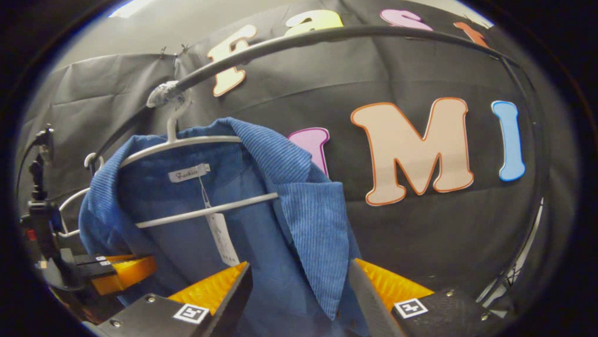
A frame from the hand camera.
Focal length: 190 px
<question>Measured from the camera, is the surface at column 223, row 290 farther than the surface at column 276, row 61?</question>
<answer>no</answer>
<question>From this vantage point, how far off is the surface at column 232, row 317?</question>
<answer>2.7 inches</answer>
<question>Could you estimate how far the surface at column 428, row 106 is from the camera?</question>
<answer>15.7 inches</answer>
